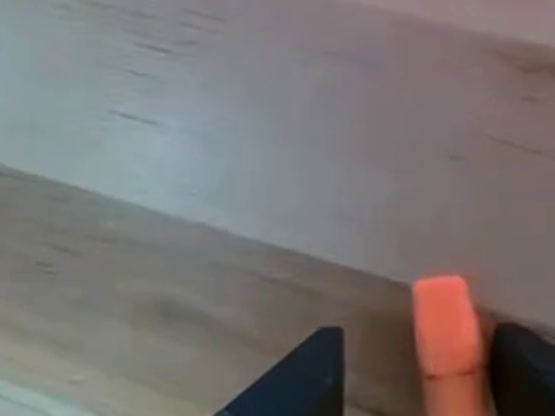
the depth at pixel 532,341? Measure in mm. No need to be exact. Return JSON. -> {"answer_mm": 90}
Is it pixel 286,413 or pixel 12,208 that's farther from the camera? Return JSON. -> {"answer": "pixel 12,208"}
How far off is pixel 68,395 from pixel 286,413? Measure in mm. No need to be exact. Return JSON. -> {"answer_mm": 61}
From the camera's point of view, which is nearer: pixel 68,395 or pixel 518,141? Return JSON. -> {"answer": "pixel 518,141"}
